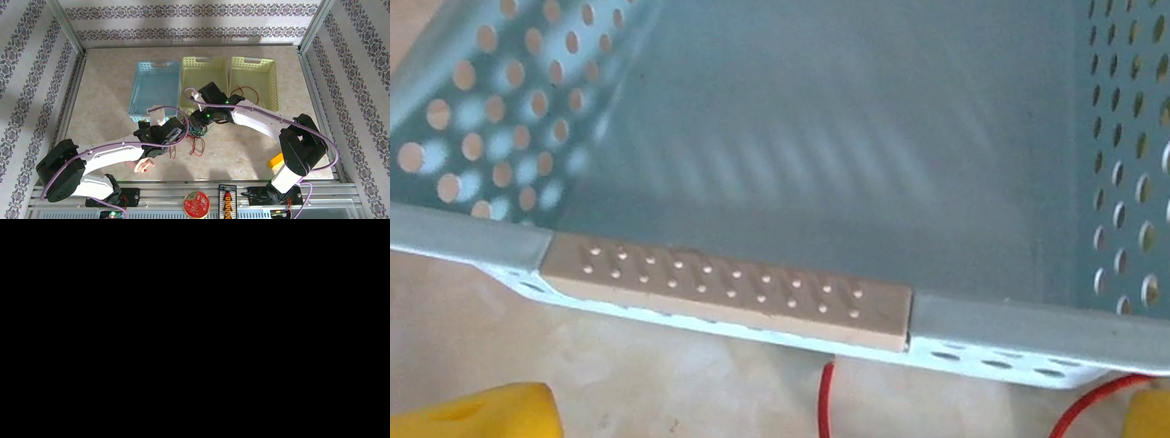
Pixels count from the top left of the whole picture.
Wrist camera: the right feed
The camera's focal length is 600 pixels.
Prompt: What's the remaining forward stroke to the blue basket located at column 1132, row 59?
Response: Close to 5 in.

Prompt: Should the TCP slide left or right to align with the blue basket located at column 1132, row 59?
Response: Right!

